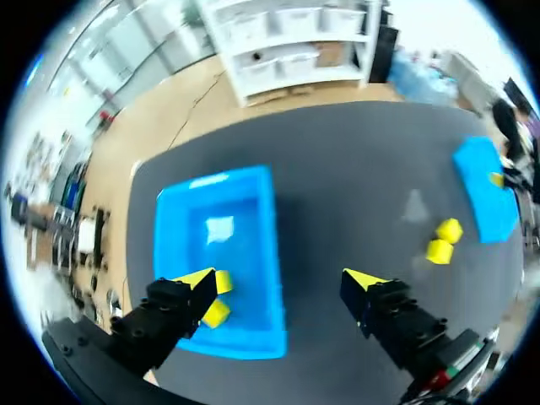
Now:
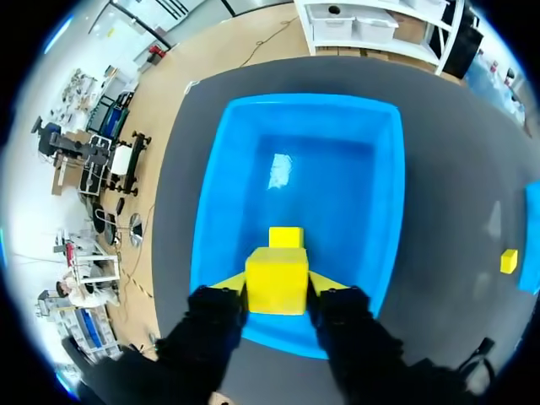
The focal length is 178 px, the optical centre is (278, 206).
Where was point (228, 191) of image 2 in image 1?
[175, 258]
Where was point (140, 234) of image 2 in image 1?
[119, 307]
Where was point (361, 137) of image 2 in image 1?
[258, 195]
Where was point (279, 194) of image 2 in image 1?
[211, 252]
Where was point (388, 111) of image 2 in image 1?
[259, 175]
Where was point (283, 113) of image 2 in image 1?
[198, 195]
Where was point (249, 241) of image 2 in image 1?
hidden
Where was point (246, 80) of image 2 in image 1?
[176, 163]
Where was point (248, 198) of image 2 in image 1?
[192, 260]
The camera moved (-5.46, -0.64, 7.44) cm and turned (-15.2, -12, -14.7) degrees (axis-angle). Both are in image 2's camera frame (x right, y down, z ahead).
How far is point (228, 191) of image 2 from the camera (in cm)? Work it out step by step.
Match in image 1: (175, 258)
Lens distortion: too large to triangulate
Depth: about 18.4 cm
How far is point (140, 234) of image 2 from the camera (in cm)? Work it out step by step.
Match in image 1: (119, 307)
Lens distortion: too large to triangulate
Depth: about 139.6 cm
